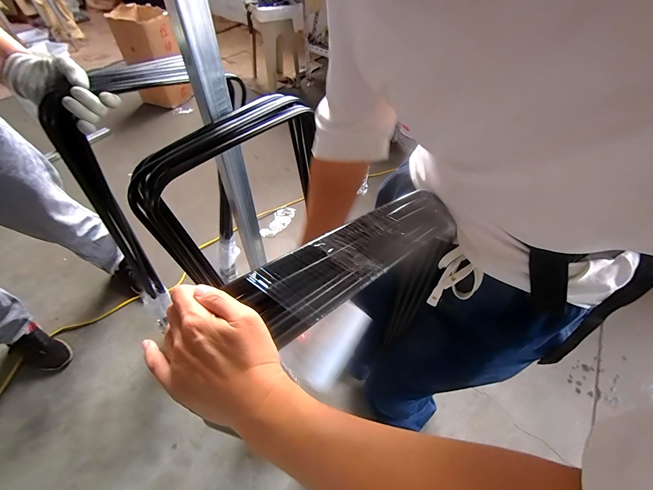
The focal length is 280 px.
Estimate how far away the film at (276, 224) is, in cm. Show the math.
Edge pixels: (290, 207), (266, 237)
Actual size ≈ 20.1 cm
Apparent size = √((290 − 266)² + (237 − 207)²) = 38 px
Distance = focal length × actual size ÷ apparent size = 280 × 20.1 ÷ 38 = 148.1 cm
